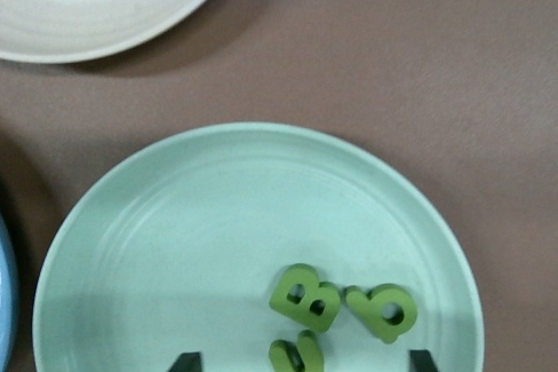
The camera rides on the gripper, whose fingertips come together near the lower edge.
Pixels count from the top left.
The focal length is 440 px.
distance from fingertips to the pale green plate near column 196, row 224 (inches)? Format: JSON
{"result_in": 3.5}
